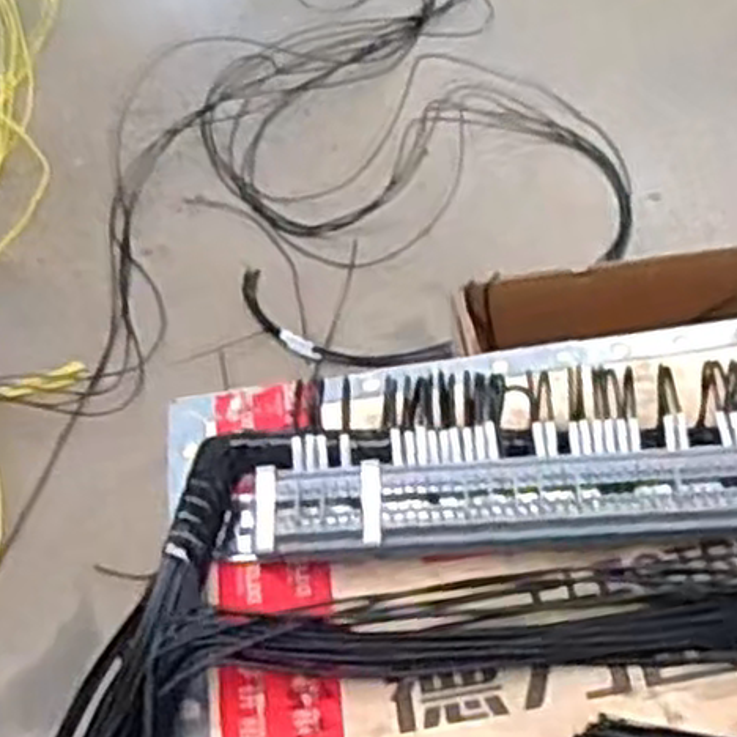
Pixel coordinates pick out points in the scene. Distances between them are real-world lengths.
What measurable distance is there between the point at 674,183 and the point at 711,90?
0.191 meters

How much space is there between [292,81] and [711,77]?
593mm

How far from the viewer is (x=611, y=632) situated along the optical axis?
0.555m

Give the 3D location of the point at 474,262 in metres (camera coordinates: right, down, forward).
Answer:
(0.128, -0.127, 1.317)

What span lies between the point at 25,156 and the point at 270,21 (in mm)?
433

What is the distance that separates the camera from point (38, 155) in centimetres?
155.5

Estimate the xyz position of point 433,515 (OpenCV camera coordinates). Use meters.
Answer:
(0.035, 0.076, 0.572)

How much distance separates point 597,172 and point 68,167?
0.708 m

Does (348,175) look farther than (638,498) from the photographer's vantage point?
Yes

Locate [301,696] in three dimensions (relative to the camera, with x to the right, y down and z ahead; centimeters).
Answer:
(-3.2, 16.3, 55.8)

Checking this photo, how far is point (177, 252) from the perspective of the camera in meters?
1.412

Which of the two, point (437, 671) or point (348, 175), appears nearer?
point (437, 671)

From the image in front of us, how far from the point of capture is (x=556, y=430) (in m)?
0.595

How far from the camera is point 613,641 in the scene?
0.553 meters

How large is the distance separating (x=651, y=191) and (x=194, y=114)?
64.6cm

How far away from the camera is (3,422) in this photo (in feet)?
3.897

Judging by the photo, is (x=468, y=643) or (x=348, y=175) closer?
(x=468, y=643)

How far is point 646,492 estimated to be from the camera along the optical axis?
0.565 m

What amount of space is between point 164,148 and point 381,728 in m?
1.143

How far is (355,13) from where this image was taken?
1.719m

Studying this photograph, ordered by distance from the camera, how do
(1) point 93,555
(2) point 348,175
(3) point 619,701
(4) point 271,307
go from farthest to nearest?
(2) point 348,175
(4) point 271,307
(1) point 93,555
(3) point 619,701

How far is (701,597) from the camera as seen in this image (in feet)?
1.824

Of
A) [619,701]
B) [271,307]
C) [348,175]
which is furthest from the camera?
[348,175]
